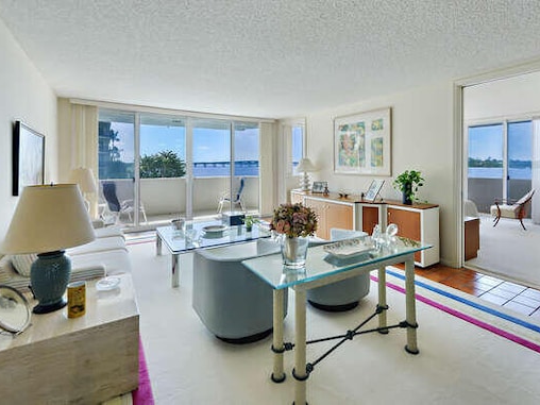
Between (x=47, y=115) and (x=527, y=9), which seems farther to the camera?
(x=47, y=115)

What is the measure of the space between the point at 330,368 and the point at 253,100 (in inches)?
164

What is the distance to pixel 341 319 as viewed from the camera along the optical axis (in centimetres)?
252

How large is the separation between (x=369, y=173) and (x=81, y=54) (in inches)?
162

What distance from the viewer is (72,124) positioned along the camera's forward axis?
207 inches

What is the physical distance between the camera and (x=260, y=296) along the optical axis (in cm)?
217

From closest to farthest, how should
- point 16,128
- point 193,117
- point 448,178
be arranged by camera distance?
point 16,128, point 448,178, point 193,117

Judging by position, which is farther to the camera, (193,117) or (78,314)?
(193,117)

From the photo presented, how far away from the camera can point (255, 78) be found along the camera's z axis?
3.75m

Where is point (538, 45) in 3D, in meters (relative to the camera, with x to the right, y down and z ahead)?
(2.42, -1.41, 2.66)

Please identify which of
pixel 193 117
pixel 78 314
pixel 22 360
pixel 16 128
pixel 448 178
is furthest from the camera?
pixel 193 117

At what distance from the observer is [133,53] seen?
3.00 meters

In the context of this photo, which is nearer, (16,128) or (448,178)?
(16,128)

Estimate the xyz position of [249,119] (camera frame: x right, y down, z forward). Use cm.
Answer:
(-45, -187, 683)

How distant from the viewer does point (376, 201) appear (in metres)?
4.42

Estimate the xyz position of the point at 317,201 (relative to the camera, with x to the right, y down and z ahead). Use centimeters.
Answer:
(84, -2, 530)

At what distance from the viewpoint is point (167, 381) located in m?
1.85

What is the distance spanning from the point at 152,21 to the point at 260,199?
503cm

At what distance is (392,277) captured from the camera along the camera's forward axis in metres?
3.45

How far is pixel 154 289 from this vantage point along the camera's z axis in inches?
128

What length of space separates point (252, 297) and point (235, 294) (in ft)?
0.41

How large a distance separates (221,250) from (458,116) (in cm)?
327

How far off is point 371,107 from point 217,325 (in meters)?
4.13
